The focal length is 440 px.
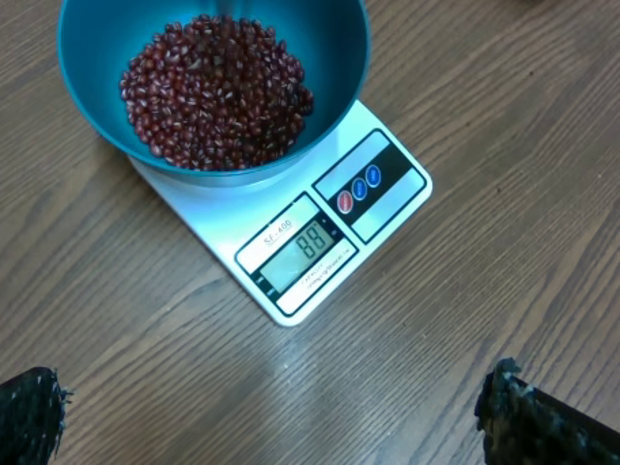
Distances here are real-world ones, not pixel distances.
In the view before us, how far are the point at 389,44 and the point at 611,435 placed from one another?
35.3cm

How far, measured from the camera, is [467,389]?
30.6 centimetres

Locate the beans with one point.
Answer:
(215, 93)

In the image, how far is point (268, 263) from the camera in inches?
11.42

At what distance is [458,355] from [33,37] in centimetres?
39.8

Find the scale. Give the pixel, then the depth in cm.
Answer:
[303, 244], 29.7 cm

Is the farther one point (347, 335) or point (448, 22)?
point (448, 22)

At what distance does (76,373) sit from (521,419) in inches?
10.74

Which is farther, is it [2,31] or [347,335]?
[2,31]

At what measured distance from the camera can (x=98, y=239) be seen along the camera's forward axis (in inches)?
11.66

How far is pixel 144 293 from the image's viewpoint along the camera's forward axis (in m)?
0.292

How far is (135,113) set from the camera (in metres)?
0.272

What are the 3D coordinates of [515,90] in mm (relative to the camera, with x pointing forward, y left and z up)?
(374, -168, 116)

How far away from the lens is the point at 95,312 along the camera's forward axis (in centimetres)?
28.4

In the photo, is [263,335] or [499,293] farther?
[499,293]

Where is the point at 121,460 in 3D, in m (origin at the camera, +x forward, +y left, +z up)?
(0.264, 0.118, -0.142)

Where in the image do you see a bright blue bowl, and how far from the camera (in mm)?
[347,53], 266 mm

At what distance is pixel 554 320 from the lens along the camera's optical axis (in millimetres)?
328

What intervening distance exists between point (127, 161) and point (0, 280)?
0.118 meters

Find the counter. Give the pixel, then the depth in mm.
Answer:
[46,305], 281 mm

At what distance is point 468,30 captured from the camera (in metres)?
0.384
